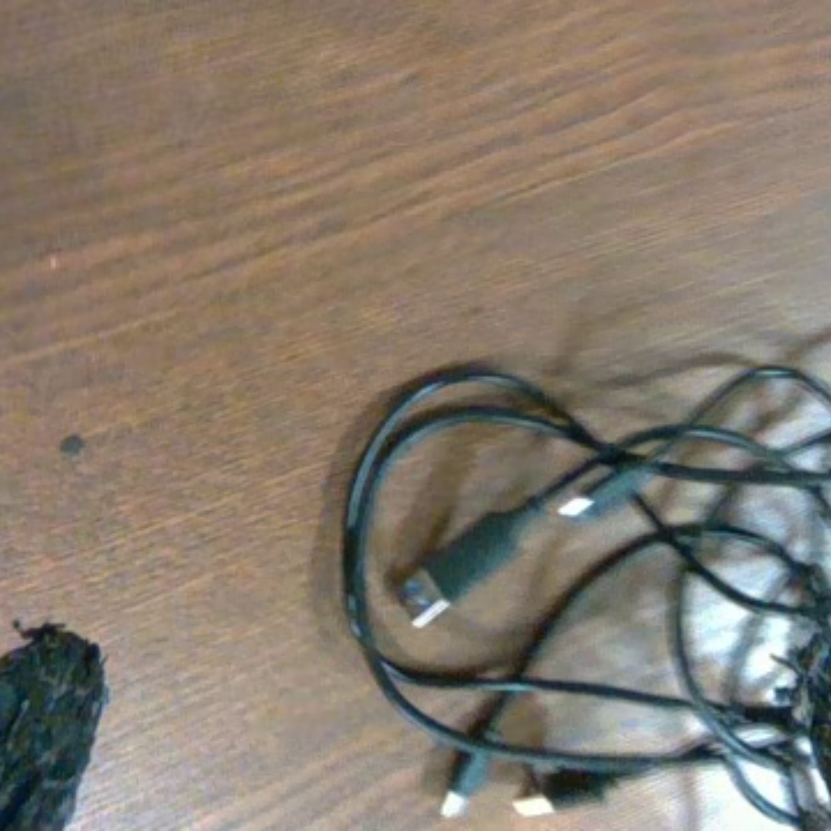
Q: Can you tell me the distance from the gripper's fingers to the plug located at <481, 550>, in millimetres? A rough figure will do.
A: 124
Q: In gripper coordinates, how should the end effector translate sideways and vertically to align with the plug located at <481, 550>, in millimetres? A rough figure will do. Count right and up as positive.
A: 4, -59
